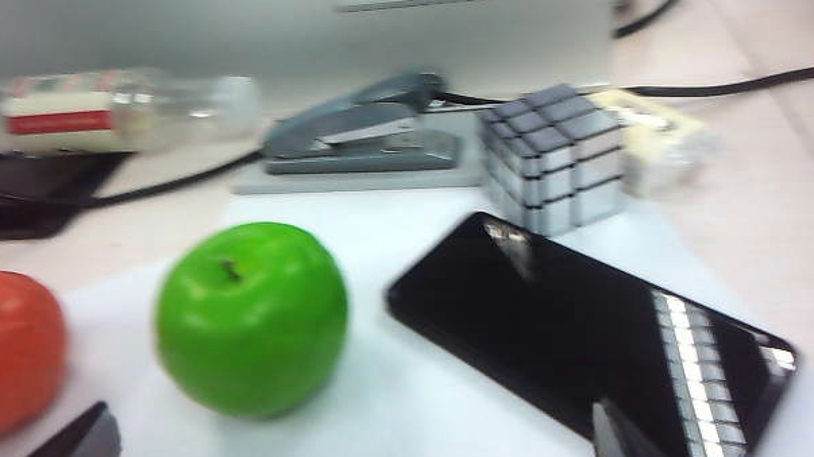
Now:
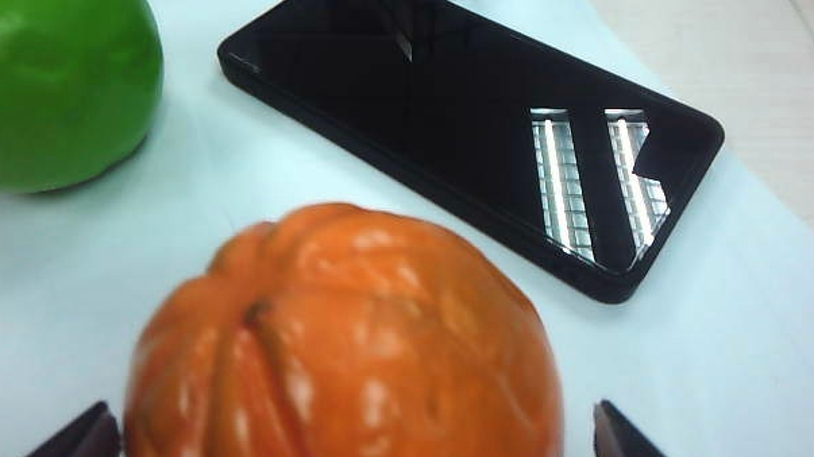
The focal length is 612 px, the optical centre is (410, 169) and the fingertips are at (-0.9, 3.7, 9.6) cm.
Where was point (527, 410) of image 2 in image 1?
out of view
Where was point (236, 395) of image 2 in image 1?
out of view
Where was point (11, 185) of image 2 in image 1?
[249, 413]
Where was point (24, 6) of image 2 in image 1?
[276, 292]
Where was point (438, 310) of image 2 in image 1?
out of view
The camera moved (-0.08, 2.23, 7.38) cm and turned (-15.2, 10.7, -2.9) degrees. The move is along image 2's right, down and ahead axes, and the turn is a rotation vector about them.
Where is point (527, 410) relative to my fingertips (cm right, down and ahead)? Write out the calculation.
Match in image 1: out of view, so can't triangulate
Depth by eye ≈ 9.2 cm
Right of the camera = (x - centre x) × depth / focal length = (527 - 410) × 9.2 / 612 = 1.8 cm
Down from the camera = (y - centre y) × depth / focal length = (410 - 169) × 9.2 / 612 = 3.6 cm
From the fingertips = (right, down, depth) - fingertips = (1.8, 3.6, 9.2) - (-0.9, 3.7, 9.6) = (2.7, -0.1, -0.4) cm
If I closed now, would that point be between the fingertips? maybe
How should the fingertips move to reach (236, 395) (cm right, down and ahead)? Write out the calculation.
Match in image 1: out of view, so can't triangulate
Depth by eye ≈ 8.0 cm
Right of the camera = (x - centre x) × depth / focal length = (236 - 410) × 8.0 / 612 = -2.3 cm
Down from the camera = (y - centre y) × depth / focal length = (395 - 169) × 8.0 / 612 = 3.0 cm
From the fingertips = (right, down, depth) - fingertips = (-2.3, 3.0, 8.0) - (-0.9, 3.7, 9.6) = (-1.4, -0.7, -1.6) cm
If I closed now, would that point be between the fingertips? maybe
